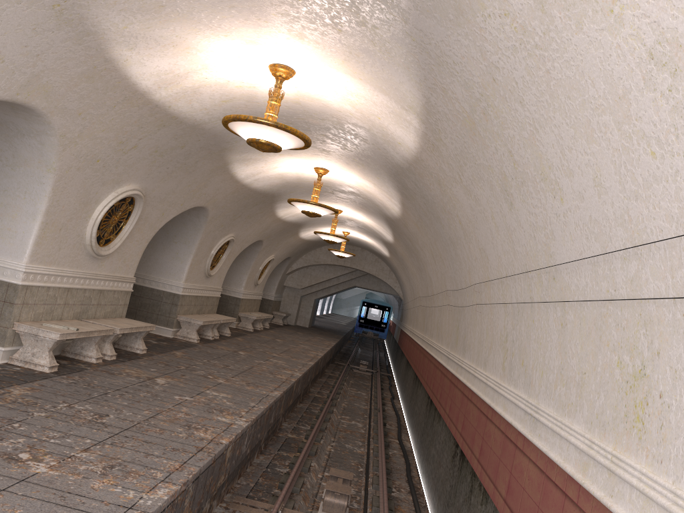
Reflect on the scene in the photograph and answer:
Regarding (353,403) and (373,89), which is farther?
(353,403)

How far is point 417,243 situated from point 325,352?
6.77 metres

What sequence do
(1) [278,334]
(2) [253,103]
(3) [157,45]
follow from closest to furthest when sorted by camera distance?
(3) [157,45] < (2) [253,103] < (1) [278,334]

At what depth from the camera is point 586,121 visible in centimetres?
289

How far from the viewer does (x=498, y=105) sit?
3950mm

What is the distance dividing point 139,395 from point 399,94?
15.2ft

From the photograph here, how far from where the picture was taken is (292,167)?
11543 mm

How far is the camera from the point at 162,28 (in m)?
5.67

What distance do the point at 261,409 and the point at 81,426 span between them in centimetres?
279

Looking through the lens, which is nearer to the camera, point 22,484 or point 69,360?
point 22,484

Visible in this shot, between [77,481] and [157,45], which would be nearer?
[77,481]

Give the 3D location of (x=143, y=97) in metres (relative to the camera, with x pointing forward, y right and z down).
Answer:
(6.95, -2.33, -1.86)

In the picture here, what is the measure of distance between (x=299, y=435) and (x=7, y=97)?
25.6 feet

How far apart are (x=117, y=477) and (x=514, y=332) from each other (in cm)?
342

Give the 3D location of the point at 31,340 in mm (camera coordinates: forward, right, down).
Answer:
(7302, -3833, 1042)

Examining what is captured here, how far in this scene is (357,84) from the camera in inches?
244

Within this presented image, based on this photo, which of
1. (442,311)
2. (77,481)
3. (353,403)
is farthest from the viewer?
(353,403)

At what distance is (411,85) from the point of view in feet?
17.2

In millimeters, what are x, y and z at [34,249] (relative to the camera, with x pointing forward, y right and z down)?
(7356, -3820, -87)

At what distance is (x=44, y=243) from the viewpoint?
7.52m

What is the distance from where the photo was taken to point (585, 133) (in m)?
2.96

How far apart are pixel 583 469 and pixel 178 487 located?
9.57 ft

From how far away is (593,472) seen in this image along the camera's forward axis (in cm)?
306
